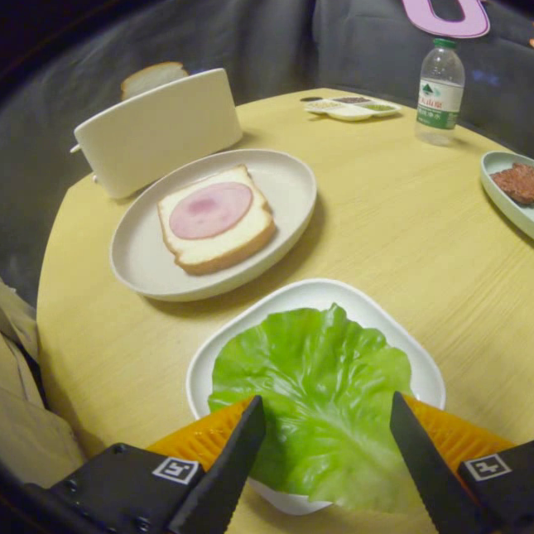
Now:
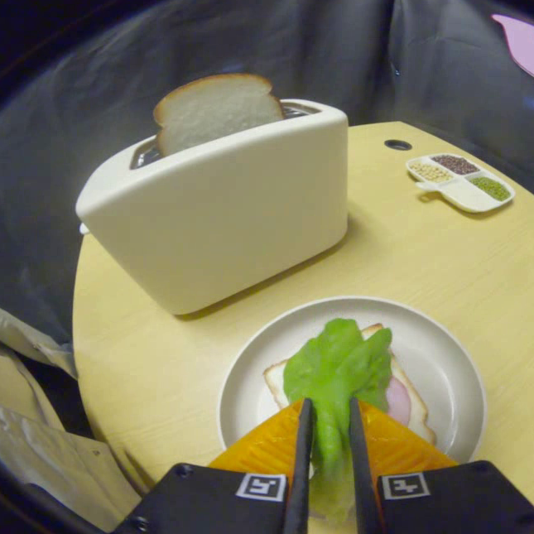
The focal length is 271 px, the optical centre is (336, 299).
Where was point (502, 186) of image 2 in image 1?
[389, 106]
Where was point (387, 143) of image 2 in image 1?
[302, 99]
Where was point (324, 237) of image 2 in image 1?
[222, 138]
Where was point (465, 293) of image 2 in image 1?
[329, 156]
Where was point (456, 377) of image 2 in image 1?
[297, 183]
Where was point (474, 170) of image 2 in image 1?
[367, 101]
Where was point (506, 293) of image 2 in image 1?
[370, 154]
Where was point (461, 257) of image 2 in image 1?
[332, 141]
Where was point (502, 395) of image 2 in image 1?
[359, 206]
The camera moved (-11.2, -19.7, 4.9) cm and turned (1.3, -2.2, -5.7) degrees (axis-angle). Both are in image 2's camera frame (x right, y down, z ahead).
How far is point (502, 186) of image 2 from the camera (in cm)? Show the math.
Same point in image 1: (389, 106)
Lens distortion: too large to triangulate
Depth ~ 34.9 cm
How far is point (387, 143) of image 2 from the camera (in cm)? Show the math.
Same point in image 1: (302, 99)
Lens distortion: too large to triangulate
Depth ~ 44.5 cm
